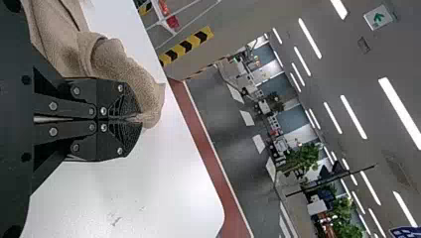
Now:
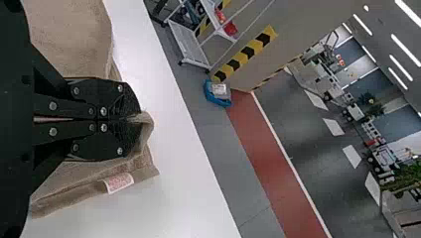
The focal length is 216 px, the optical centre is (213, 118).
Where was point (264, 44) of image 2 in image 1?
[201, 41]
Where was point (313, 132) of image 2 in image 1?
[231, 121]
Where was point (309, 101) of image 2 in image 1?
[230, 94]
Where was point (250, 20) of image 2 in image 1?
[191, 16]
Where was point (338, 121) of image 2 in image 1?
[250, 113]
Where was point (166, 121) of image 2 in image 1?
[170, 108]
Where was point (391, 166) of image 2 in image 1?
[284, 152]
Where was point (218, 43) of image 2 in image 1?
[160, 32]
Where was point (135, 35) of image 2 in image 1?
[143, 44]
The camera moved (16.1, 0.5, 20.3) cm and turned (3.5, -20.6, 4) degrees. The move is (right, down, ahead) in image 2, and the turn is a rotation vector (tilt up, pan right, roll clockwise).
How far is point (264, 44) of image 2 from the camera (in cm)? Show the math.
In image 1: (201, 41)
Lens distortion: small
With the camera's turn undone = (201, 41) rotated by (-3.5, 20.6, -4) degrees = (275, 51)
Parallax in x = 275 − 264 = 11 px
Pixels from centre = 275 − 213 = 62 px
Depth = (focal length × move right − pixels from centre × move ahead) / parallax = (216 × 16.1 − 62 × 20.3) / 11 = (3477.6 − 1258.6) / 11 = 2219 / 11 = 201.7 cm
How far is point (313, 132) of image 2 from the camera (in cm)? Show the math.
In image 1: (231, 121)
Lens distortion: small
With the camera's turn undone = (231, 121) rotated by (-3.5, 20.6, -4) degrees = (316, 131)
Parallax in x = 316 − 313 = 3 px, too small to triangulate
Estimated depth ≈ 437.3 cm
